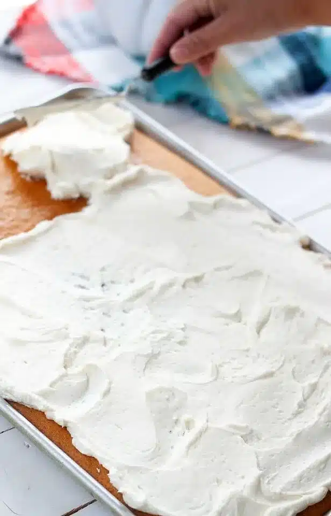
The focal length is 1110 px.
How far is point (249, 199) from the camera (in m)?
1.573
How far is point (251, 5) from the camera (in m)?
1.550
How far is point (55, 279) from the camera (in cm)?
142.0
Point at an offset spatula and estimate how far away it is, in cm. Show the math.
Location: (90, 95)
Endpoints: (16, 117), (174, 66)
Span in pixels = √((174 - 16)² + (117 - 66)²) = 166 px
Real span ≈ 24.0 cm
Distance from the camera = focal length · real span / span in pixels = 1110 · 24.0 / 166 = 160.5 cm
